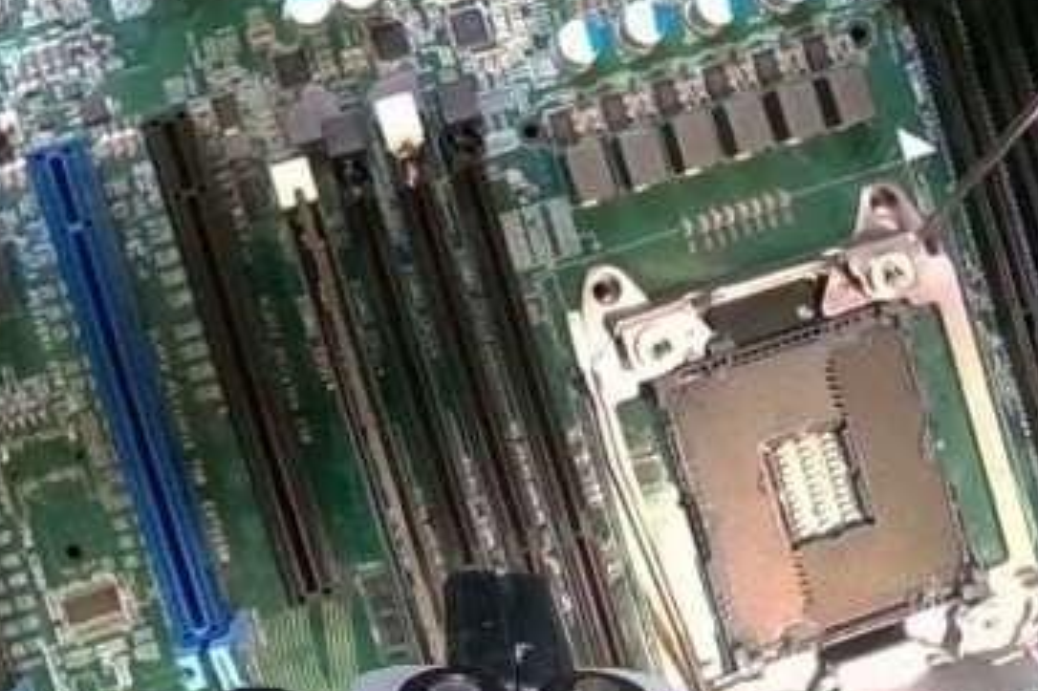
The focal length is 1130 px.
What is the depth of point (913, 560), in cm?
21.4
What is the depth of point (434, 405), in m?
0.204
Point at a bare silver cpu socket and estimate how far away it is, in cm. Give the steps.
Position in the image: (801, 477)
Endpoints: (623, 535), (1002, 424)
Size in pixels = sqrt((1002 - 623)**2 + (535 - 424)**2) = 395 px
True size ~ 7.8 cm
Distance from the camera = focal length * true size / size in pixels = 1130 * 7.8 / 395 = 22.3 cm
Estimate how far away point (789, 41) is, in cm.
21.4
